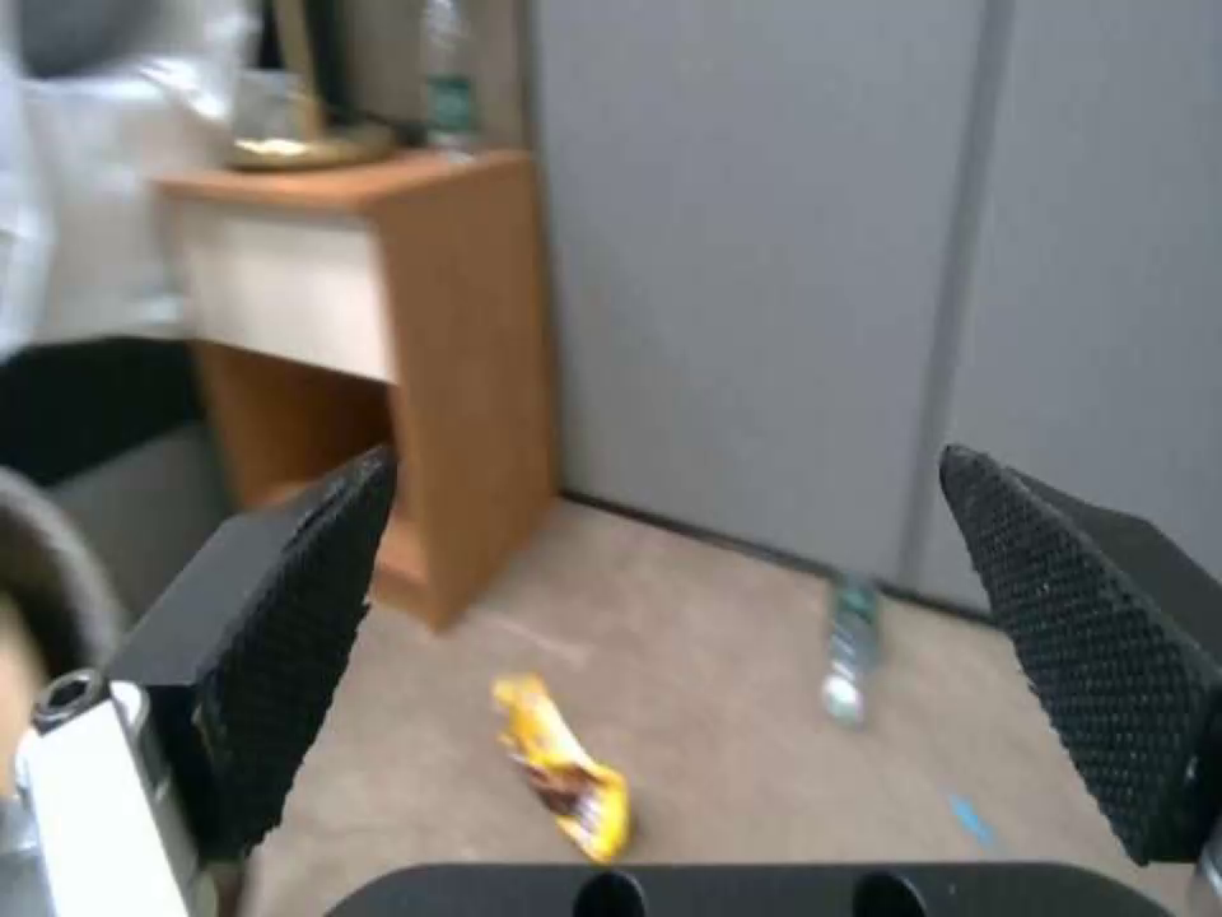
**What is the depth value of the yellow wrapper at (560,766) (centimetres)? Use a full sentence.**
The yellow wrapper at (560,766) lies at roughly 64.4 cm from the camera.

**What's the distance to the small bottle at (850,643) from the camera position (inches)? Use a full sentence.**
Along the camera's viewing axis, the small bottle at (850,643) is 29.6 in out.

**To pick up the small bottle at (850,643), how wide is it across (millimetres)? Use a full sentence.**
Side to side, the width of the small bottle at (850,643) is about 60 mm.

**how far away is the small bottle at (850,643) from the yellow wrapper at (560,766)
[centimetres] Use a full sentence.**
Taking depth into account, the yellow wrapper at (560,766) and the small bottle at (850,643) are 36.6 cm apart.

